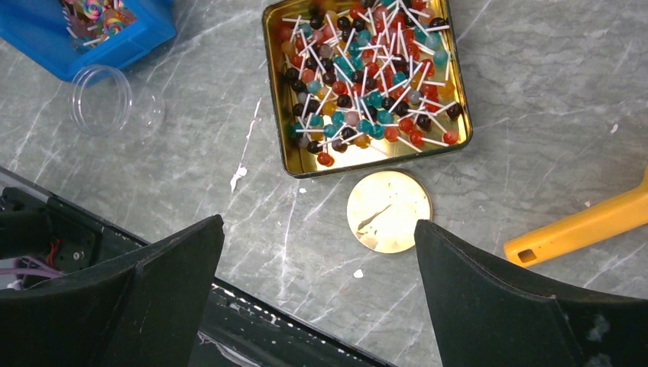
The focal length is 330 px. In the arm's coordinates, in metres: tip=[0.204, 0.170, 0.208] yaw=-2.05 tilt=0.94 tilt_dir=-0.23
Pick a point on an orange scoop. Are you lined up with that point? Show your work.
Orange scoop: at (581, 227)
Spot straight below the gripper: (386, 206)
Error right in the picture ≈ 0.157 m
Error up in the picture ≈ -0.013 m
Picture right, in the arm's axes = (cos(yaw), sin(yaw)) = (cos(-2.05), sin(-2.05)) = (-0.461, -0.887)
Picture up, in the arm's axes = (-sin(yaw), cos(yaw)) = (0.887, -0.461)
Move = error right × picture right + error up × picture up = 0.157 × (-0.461, -0.887) + (-0.013) × (0.887, -0.461) = (-0.084, -0.133) m
Target = tip + move = (0.204, 0.170) + (-0.084, -0.133) = (0.120, 0.037) m
Length of the move = √((-0.084)² + (-0.133)²) = 0.157 m
Lined up (within 0.02 m)? 0.157 ≥ 0.02, so no
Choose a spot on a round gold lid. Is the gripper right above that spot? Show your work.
Round gold lid: at (388, 211)
Spot straight below the gripper: (386, 206)
Error right in the picture ≈ 0.001 m
Error up in the picture ≈ -0.005 m
Picture right, in the arm's axes = (cos(yaw), sin(yaw)) = (cos(-2.05), sin(-2.05)) = (-0.461, -0.887)
Picture up, in the arm's axes = (-sin(yaw), cos(yaw)) = (0.887, -0.461)
Move = error right × picture right + error up × picture up = 0.001 × (-0.461, -0.887) + (-0.005) × (0.887, -0.461) = (-0.005, 0.001) m
Target = tip + move = (0.204, 0.170) + (-0.005, 0.001) = (0.199, 0.171) m
Length of the move = √((-0.005)² + 0.001²) = 0.005 m
Lined up (within 0.02 m)? 0.005 < 0.02, so yes
